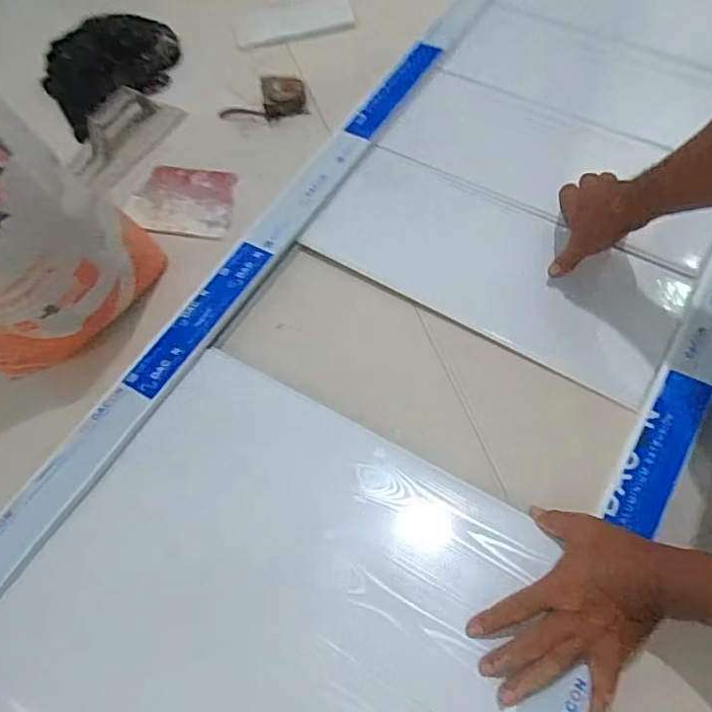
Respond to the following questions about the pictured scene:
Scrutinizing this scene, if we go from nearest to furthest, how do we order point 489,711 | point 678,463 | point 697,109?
point 489,711 < point 678,463 < point 697,109

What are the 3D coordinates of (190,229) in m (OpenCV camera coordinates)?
(-0.238, -0.182, 0.854)

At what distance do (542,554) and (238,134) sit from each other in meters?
0.78

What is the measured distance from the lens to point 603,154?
87.3 cm

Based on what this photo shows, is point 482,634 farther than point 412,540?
No

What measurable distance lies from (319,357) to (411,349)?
0.12m

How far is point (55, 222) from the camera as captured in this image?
23.83 inches

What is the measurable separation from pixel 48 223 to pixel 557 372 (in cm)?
57.2

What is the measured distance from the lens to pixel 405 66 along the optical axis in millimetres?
909

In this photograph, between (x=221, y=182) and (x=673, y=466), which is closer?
(x=673, y=466)

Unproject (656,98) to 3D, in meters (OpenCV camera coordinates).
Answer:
(0.493, -0.422, 0.906)

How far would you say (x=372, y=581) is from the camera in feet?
1.87

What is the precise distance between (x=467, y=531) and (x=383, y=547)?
0.09 m

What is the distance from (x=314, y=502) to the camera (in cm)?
60.7

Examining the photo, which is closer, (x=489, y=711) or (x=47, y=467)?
(x=489, y=711)

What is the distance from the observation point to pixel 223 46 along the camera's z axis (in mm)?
1044

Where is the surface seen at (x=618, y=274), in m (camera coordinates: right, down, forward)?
(0.436, -0.135, 0.919)

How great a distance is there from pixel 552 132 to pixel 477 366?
43.3 cm

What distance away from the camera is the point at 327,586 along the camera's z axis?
1.870 ft

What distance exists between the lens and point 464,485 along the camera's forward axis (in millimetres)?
607

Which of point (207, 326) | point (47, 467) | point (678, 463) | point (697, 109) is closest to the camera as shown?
point (678, 463)

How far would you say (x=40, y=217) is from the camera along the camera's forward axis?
23.16 inches

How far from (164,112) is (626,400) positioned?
2.733ft
